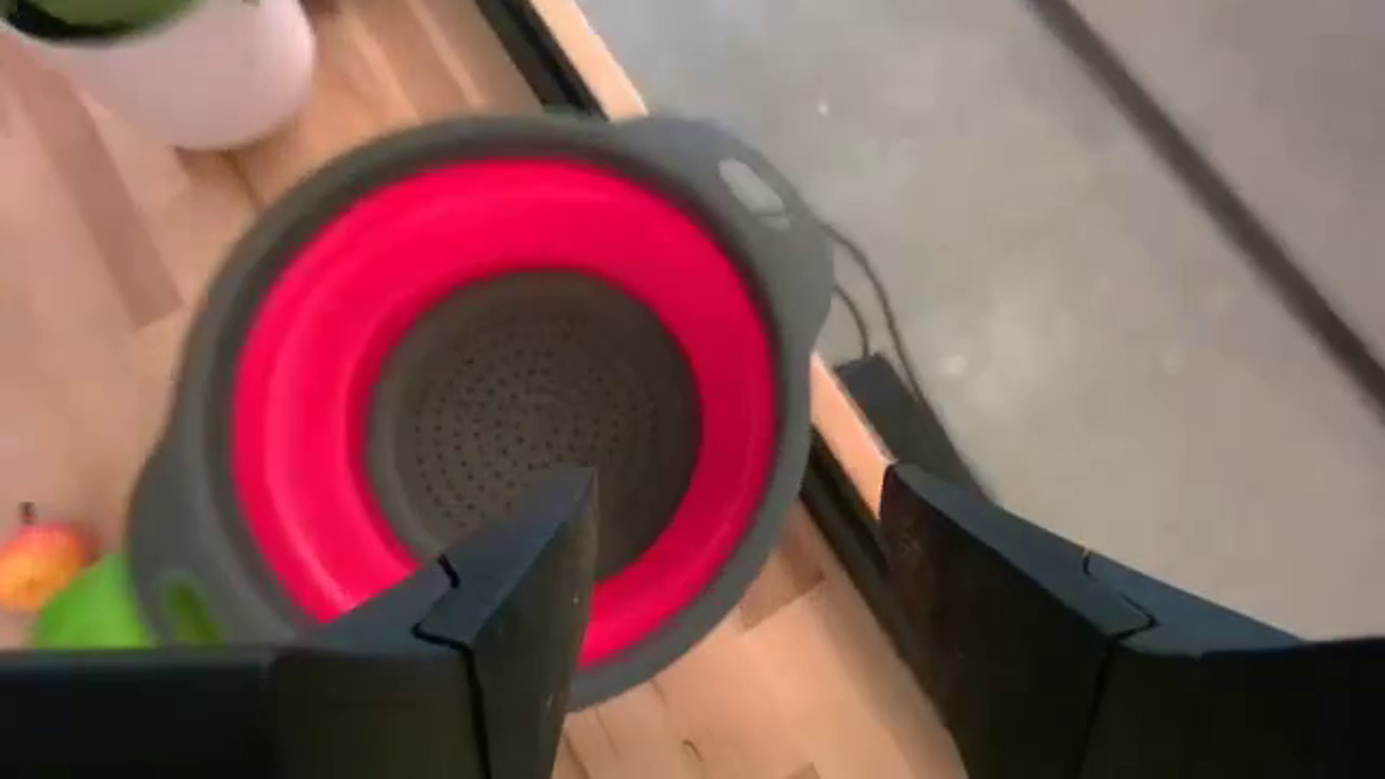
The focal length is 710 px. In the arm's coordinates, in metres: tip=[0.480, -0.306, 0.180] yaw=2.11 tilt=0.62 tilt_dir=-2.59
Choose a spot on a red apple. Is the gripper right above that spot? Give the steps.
Red apple: pixel (46, 552)
Where the gripper would land: (720, 549)
Offset right in the picture ≈ -0.249 m
Offset up in the picture ≈ -0.004 m
Picture right, in the arm's axes = (cos(yaw), sin(yaw)) = (cos(2.11), sin(2.11)) = (-0.513, 0.858)
Picture up, in the arm's axes = (-sin(yaw), cos(yaw)) = (-0.858, -0.513)
Move = offset right · picture right + offset up · picture up = -0.249 · (-0.513, 0.858) + (-0.004) · (-0.858, -0.513) = (0.131, -0.212) m
New position = tip + move = (0.480, -0.306) + (0.131, -0.212) = (0.611, -0.518) m
Length of the move = √(0.131² + (-0.212)²) = 0.249 m
Lined up (within 0.02 m)? 0.249 ≥ 0.02, so no
